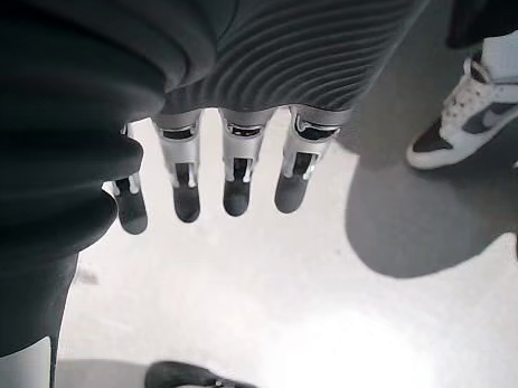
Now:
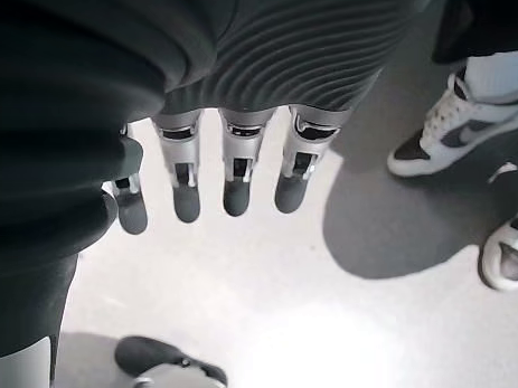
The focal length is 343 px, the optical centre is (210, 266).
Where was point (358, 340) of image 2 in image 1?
[398, 344]
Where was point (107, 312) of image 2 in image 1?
[133, 337]
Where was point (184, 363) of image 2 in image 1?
[216, 385]
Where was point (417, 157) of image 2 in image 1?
[439, 147]
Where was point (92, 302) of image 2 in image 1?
[117, 328]
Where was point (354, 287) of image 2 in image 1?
[386, 289]
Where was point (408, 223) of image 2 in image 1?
[436, 216]
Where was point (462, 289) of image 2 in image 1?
[503, 280]
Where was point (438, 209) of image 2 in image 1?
[465, 199]
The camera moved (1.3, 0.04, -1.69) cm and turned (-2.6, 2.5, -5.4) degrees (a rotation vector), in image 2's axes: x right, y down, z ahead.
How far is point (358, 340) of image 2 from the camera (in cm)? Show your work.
In image 1: (398, 344)
Lens distortion: small
Without the rotation = (398, 344) rotated by (2.6, -2.5, 5.4) degrees = (370, 342)
Disparity in x = 370 - 358 = 12 px
Pixels from centre = 370 - 210 = 160 px
Depth = (focal length · move right - pixels from centre · move ahead) / disparity = (343 · 1.3 - 160 · (-1.69)) / 12 = (445.9 - (-270.4)) / 12 = 716.3 / 12 = 59.7 cm
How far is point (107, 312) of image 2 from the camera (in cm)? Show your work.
In image 1: (133, 337)
Lens distortion: small
Without the rotation = (133, 337) rotated by (2.6, -2.5, 5.4) degrees = (112, 313)
Disparity in x = 112 - 107 = 5 px, too small to triangulate
Depth by eye ≈ 60.2 cm
